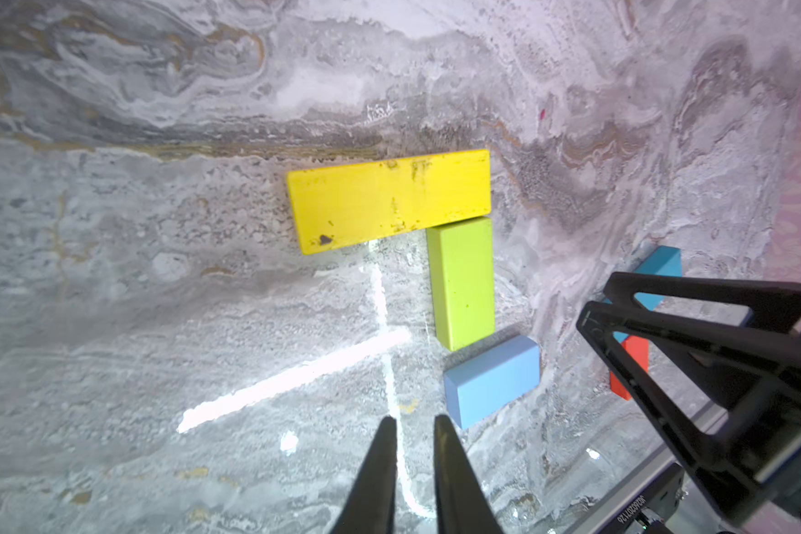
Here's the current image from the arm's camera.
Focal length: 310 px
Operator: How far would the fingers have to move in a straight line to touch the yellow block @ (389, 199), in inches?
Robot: Estimated at 3.1 in.
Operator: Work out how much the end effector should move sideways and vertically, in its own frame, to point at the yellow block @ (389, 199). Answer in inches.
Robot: The gripper should go 0.4 in to the left and 2.0 in up.
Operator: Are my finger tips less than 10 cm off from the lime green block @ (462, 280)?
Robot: yep
